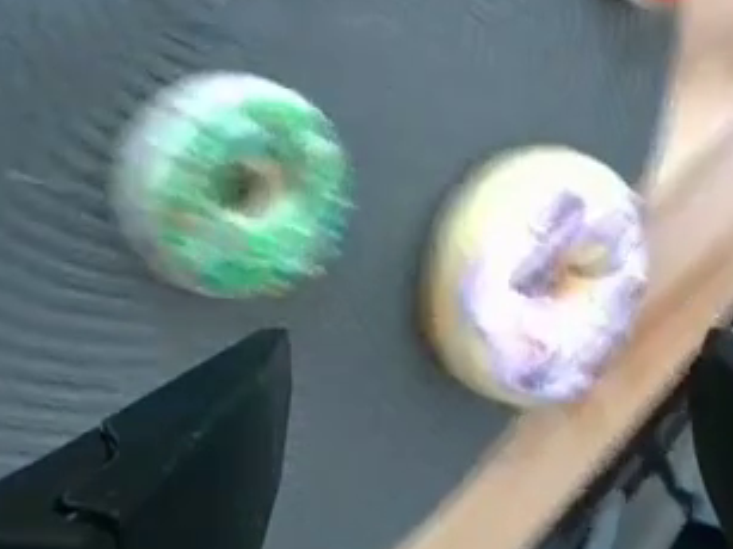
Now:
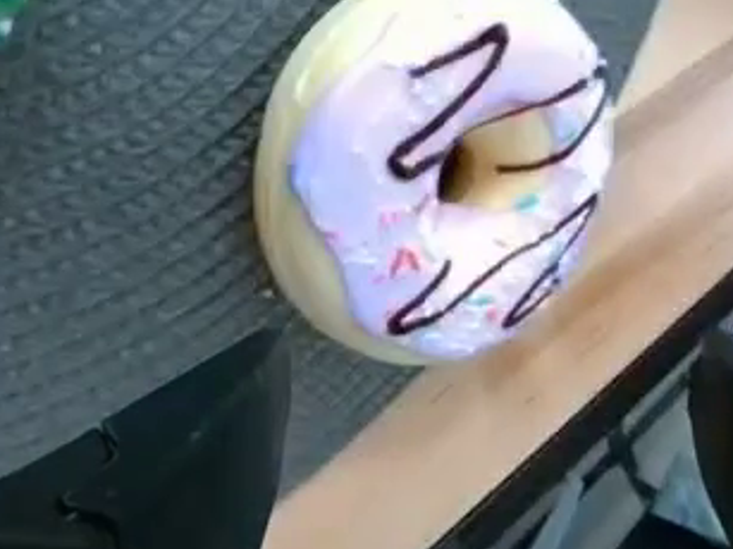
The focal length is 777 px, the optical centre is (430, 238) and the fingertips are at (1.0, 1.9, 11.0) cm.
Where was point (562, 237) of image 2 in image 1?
[622, 314]
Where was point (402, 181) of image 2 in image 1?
[525, 295]
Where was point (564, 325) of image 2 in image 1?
[619, 363]
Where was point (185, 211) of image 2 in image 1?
[397, 323]
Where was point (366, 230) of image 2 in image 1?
[508, 328]
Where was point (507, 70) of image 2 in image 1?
[578, 222]
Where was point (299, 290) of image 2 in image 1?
[460, 364]
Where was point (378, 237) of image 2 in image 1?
[515, 332]
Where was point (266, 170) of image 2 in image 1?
[440, 294]
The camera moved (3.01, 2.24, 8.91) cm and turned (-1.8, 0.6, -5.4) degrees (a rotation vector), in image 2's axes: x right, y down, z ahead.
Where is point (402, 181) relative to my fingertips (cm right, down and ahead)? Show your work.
Match in image 1: (525, 295)
Lens distortion: small
With the camera's turn undone = (525, 295) rotated by (1.8, -0.6, 5.4) degrees = (512, 279)
Shift in x = 512 - 402 = 110 px
Pixels from centre = 512 - 430 = 82 px
Depth = (focal length · move right - pixels from centre · move ahead) / shift = (777 · 3.01 - 82 · 8.91) / 110 = (2338.77 - 730.62) / 110 = 1608.15 / 110 = 14.6 cm
Right of the camera = (x - centre x) · depth / focal length = (402 - 430) · 14.6 / 777 = -0.5 cm
Down from the camera = (y - centre y) · depth / focal length = (181 - 238) · 14.6 / 777 = -1.1 cm
Offset = (right, down, depth) - fingertips = (-0.5, -1.1, 14.6) - (1.0, 1.9, 11.0) = (-1.5, -3.0, 3.6) cm
If I closed now, would that point be between the fingertips? no
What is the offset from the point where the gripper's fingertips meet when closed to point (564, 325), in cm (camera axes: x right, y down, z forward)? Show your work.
Match in image 1: (619, 363)
Lens distortion: small
With the camera's turn undone = (619, 363) rotated by (1.8, -0.6, 5.4) degrees = (598, 355)
Shift in x = 598 - 564 = 34 px
Pixels from centre = 598 - 430 = 168 px
Depth = (focal length · move right - pixels from centre · move ahead) / shift = (777 · 3.01 - 168 · 8.91) / 34 = (2338.77 - 1496.88) / 34 = 841.89 / 34 = 24.8 cm
Right of the camera = (x - centre x) · depth / focal length = (564 - 430) · 24.8 / 777 = 4.3 cm
Down from the camera = (y - centre y) · depth / focal length = (325 - 238) · 24.8 / 777 = 2.8 cm
Offset = (right, down, depth) - fingertips = (4.3, 2.8, 24.8) - (1.0, 1.9, 11.0) = (3.3, 0.9, 13.8) cm
If I closed now, would that point be between the fingertips? no
